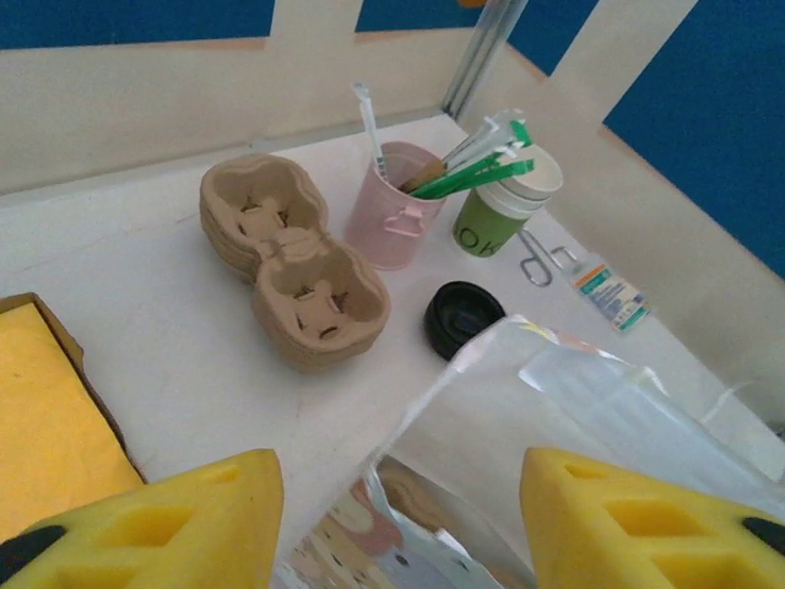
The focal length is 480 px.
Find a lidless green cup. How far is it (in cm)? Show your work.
Location: (497, 207)
Edges: (459, 245), (550, 155)
Span in pixels = √((550 - 459)² + (245 - 155)²) = 128 px
True span ≈ 14.9 cm
Depth = focal length × true span / span in pixels = 480 × 14.9 / 128 = 55.9 cm
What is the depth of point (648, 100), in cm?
66.4
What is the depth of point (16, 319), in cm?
36.0
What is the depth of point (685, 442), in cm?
21.8
